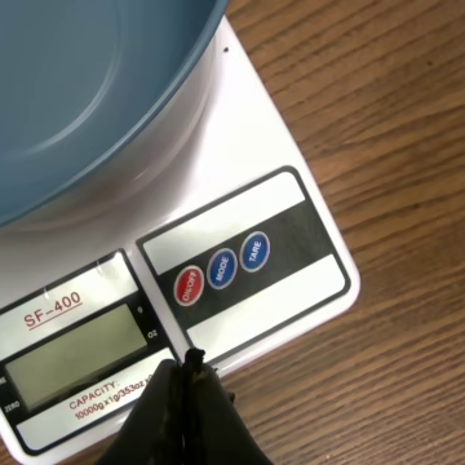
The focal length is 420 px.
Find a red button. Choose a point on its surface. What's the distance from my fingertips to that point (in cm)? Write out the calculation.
Where the fingertips would meet: pixel (185, 382), depth ≈ 9.5 cm
Red button: pixel (190, 278), depth ≈ 16.1 cm
Ahead = object depth - fingertip depth = 16.1 - 9.5 = 6.6 cm
Right of the fingertips ≈ 0.1 cm
Down from the fingertips ≈ -1.7 cm
Distance = √(ahead² + right² + down²) = √(6.6² + 0.1² + (-1.7)²) = 6.8 cm
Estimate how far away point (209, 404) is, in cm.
7.1
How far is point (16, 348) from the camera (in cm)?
15.7
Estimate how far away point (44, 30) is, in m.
0.151
